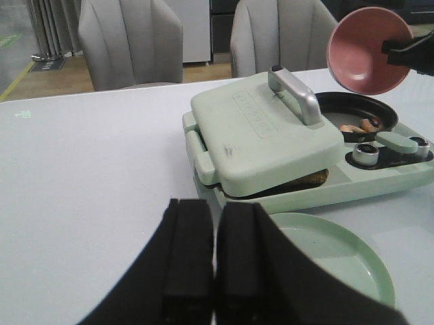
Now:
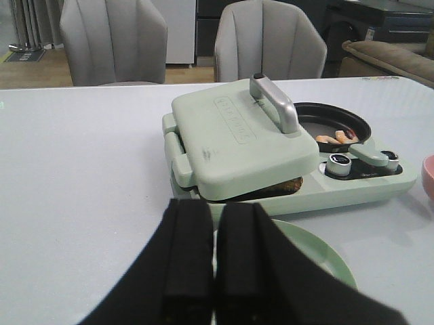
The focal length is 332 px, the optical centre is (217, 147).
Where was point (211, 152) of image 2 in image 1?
[233, 148]
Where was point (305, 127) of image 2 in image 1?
[328, 117]
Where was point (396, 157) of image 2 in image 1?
[426, 143]
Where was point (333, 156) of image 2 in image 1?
[359, 146]
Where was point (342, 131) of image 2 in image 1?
[367, 119]
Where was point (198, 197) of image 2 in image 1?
[221, 194]
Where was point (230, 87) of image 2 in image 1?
[248, 81]
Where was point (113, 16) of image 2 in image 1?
[129, 19]
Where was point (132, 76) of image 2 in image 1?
[150, 78]
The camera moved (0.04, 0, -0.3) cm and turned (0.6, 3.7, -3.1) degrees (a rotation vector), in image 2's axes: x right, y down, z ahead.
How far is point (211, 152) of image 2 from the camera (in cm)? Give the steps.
Same point in image 1: (233, 148)
Lens distortion: small
With the camera's turn undone = (233, 148) rotated by (-0.6, -3.7, 3.1) degrees = (211, 152)
Shift in x = 211 - 211 = 0 px, too small to triangulate
Depth: about 44.1 cm
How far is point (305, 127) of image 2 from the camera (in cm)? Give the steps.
Same point in image 1: (328, 117)
Lens distortion: small
With the camera's turn undone = (328, 117) rotated by (-0.6, -3.7, 3.1) degrees = (306, 126)
Shift in x = 306 - 305 = 1 px, too small to triangulate
Depth: about 62.3 cm
